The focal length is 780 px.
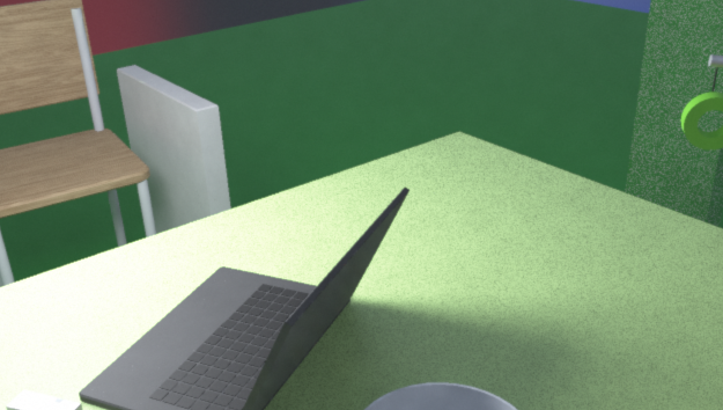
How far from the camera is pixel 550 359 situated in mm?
953

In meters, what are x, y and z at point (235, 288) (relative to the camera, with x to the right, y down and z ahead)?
(-0.178, 0.118, 1.099)

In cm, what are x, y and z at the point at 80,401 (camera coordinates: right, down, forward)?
(-33.0, 23.0, 90.9)

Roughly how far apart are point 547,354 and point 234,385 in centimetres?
38.2

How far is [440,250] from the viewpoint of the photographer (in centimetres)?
120.3

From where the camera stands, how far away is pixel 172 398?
888 mm

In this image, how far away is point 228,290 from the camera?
3.599 ft

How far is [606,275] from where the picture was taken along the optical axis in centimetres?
112.4

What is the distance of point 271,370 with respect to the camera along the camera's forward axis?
29.91 inches

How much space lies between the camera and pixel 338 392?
91.0cm

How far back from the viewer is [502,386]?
91.1 centimetres
